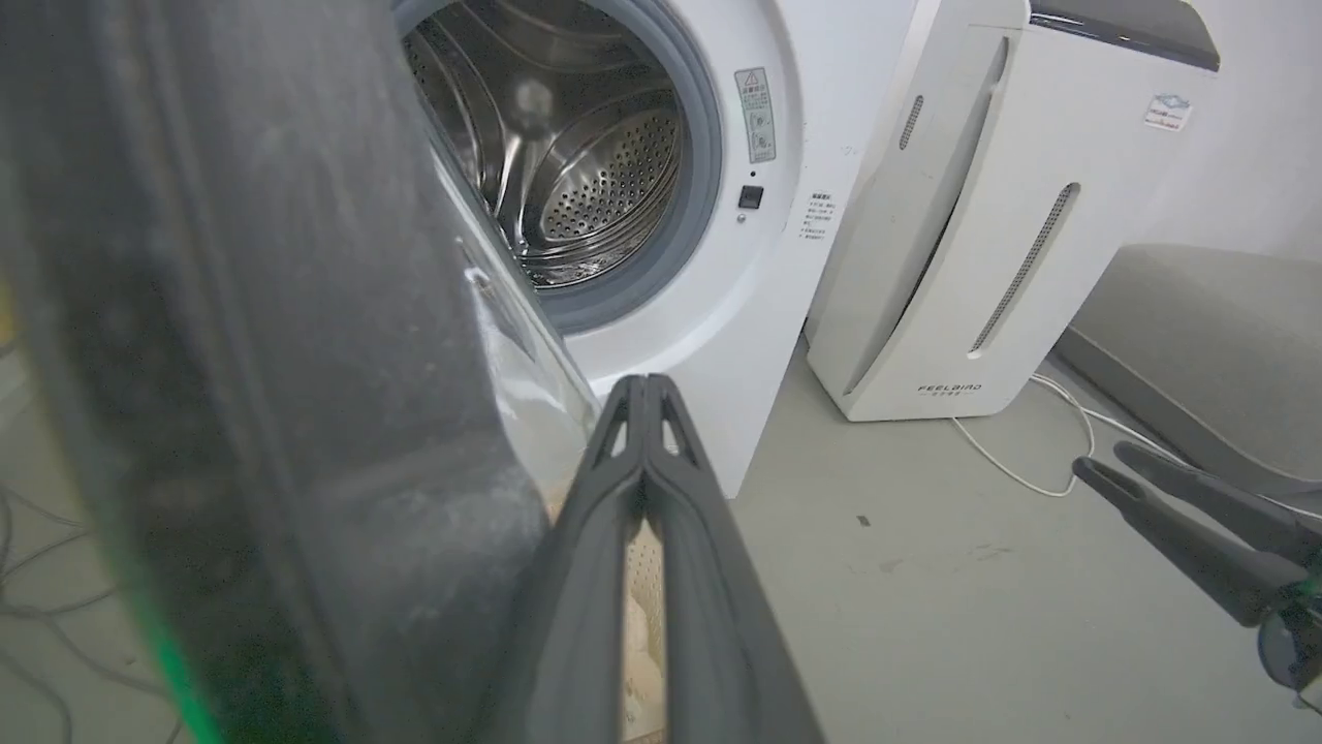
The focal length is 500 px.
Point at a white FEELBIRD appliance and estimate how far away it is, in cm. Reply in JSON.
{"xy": [1062, 84], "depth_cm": 60.7}
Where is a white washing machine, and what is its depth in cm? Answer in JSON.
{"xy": [695, 89], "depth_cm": 41.7}
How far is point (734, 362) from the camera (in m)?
0.589
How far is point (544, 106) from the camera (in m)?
0.729
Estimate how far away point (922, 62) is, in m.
0.728
